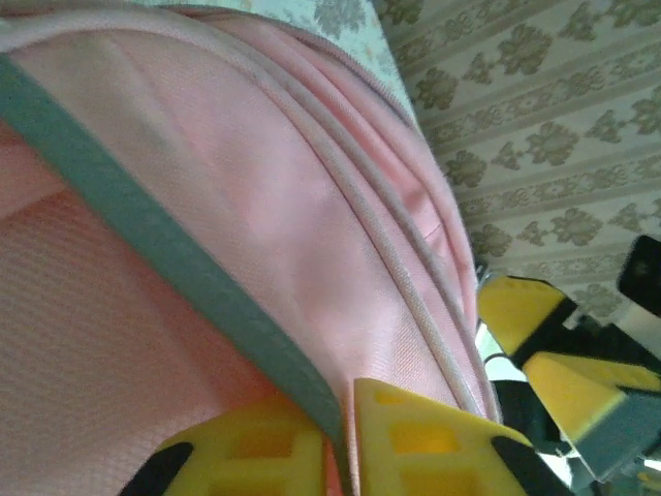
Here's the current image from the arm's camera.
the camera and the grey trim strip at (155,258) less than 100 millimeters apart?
Yes
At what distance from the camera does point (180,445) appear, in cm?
6.5 centimeters
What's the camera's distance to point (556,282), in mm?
696 millimeters
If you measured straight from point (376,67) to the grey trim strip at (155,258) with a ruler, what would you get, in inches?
22.3 inches
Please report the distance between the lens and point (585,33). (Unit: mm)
514 millimeters
